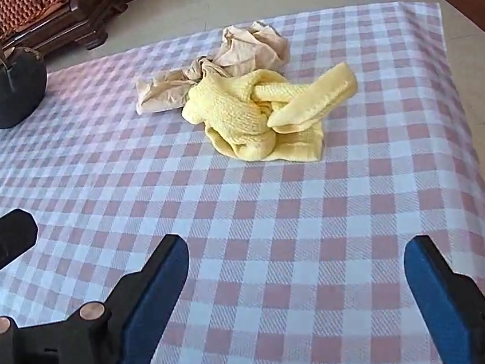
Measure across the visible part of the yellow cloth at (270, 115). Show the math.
True span ≈ 6.2 cm
Edge pixels: (267, 70), (274, 159)
Span in the image = √((274 − 267)² + (159 − 70)²) = 89 px
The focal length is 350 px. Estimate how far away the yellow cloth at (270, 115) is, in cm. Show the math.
Depth = focal length × true span / span in the image = 350 × 6.2 / 89 = 24.4 cm
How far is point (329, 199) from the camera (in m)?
0.215
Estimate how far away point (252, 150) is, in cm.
24.4
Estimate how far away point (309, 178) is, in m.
0.230
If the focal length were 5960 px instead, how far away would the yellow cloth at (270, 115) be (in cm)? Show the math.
Depth = focal length × true span / span in the image = 5960 × 6.2 / 89 = 415.2 cm
